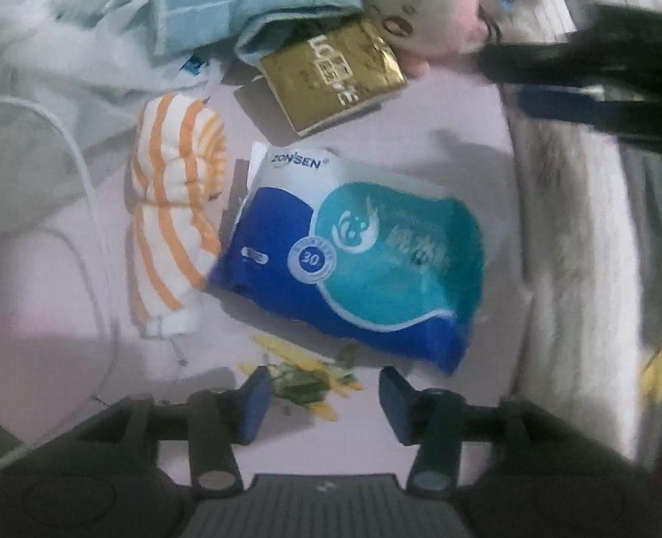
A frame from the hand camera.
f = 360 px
The distance from the pink plush doll at column 412, row 5 to the pale blue checked cloth at column 243, row 2 is 9.7 cm.
The camera sees the pink plush doll at column 412, row 5 at a depth of 16.4 cm.
Looking through the camera, the gold foil packet at column 335, row 80 is about 18.4 cm away.
